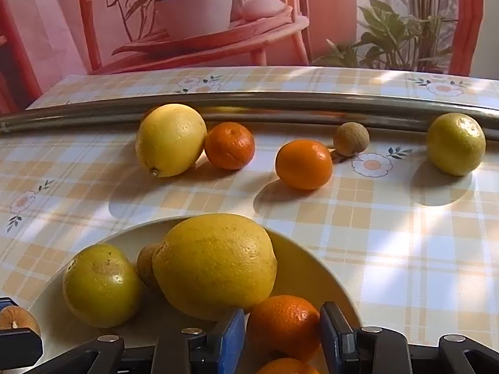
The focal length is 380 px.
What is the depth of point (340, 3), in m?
0.678
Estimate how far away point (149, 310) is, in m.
0.206
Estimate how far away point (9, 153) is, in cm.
38.0
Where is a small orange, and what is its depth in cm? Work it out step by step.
Location: (284, 327)
Edge pixels: (280, 355), (291, 295)
Size in pixels = √((291 − 280)² + (355 − 295)²) = 61 px
Actual size ≈ 2.4 cm
Depth = focal length × actual size ÷ size in pixels = 380 × 2.4 ÷ 61 = 15.0 cm
